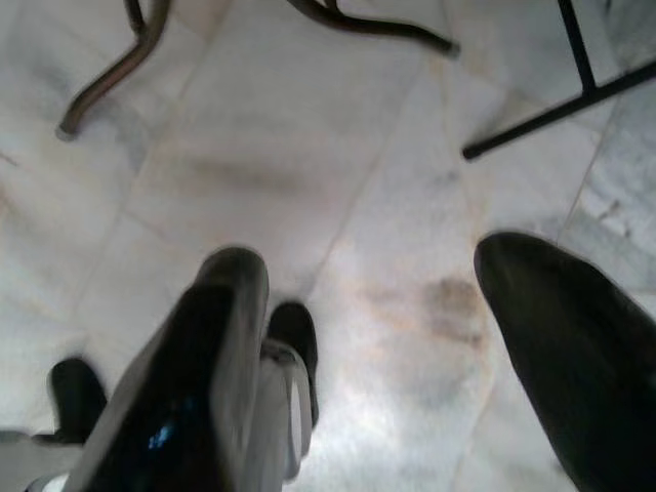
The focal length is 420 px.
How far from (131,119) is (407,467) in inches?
27.28

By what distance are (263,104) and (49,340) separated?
1.644 ft

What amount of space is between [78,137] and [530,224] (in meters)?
0.732

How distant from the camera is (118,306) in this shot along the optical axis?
0.641 meters

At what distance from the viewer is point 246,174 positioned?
65.2 centimetres

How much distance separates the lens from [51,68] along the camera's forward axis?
26.39 inches

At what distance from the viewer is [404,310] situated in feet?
2.077

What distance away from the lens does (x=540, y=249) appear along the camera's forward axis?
0.275 ft

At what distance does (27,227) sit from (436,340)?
0.669m

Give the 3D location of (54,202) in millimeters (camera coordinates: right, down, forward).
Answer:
(-440, -59, 657)

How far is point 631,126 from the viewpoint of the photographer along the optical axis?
0.655 m

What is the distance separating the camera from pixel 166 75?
0.666 m

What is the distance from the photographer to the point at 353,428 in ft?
2.041

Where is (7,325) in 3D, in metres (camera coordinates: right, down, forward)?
(-0.505, 0.136, 0.644)

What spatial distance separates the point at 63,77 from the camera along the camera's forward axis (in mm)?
669

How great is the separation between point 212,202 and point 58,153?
0.265 metres

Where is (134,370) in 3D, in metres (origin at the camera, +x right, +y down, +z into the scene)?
(-0.030, 0.020, 0.064)

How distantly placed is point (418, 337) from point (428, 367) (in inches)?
1.85
